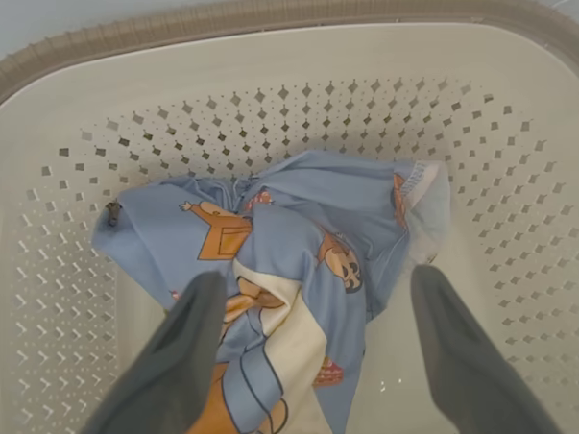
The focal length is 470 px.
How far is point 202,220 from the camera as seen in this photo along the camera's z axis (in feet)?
0.80

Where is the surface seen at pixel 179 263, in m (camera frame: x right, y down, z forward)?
(-0.054, 0.024, 0.244)

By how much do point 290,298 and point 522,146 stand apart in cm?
14.3

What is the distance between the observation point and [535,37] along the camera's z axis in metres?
0.19

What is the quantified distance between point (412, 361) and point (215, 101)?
0.18 metres

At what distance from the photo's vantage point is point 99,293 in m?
0.25

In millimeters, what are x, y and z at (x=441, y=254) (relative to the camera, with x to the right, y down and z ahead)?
(97, 25, 298)

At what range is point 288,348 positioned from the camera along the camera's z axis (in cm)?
22.8

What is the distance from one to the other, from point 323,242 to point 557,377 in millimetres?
137

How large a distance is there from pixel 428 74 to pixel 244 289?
141 millimetres

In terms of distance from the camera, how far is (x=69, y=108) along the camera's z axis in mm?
215

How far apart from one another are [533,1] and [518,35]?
0.048ft

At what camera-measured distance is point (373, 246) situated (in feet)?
0.83

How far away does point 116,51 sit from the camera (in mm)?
207

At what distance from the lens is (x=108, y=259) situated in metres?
0.26

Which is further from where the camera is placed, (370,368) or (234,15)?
(370,368)

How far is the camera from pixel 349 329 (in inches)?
9.68

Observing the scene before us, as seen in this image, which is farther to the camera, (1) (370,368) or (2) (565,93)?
(1) (370,368)

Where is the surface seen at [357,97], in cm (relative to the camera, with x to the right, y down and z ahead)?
(3.6, -6.3, 24.7)

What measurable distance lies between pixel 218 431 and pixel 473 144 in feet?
0.67
